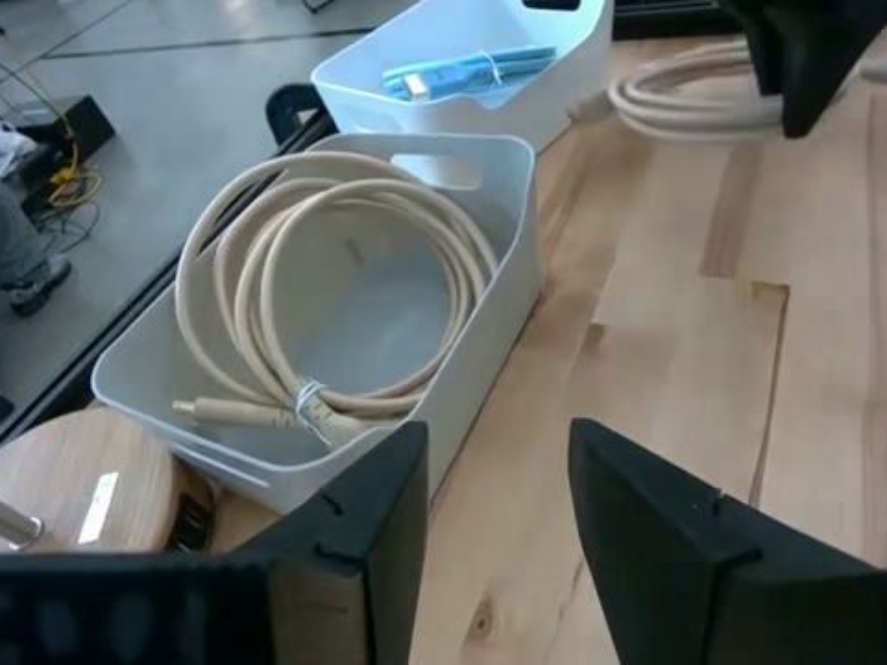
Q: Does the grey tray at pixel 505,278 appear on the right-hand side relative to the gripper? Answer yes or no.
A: yes
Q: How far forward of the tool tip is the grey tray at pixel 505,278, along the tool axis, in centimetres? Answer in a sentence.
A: Only counting the approach direction, the grey tray at pixel 505,278 is forward of the fingertip plane by 17.0 cm.
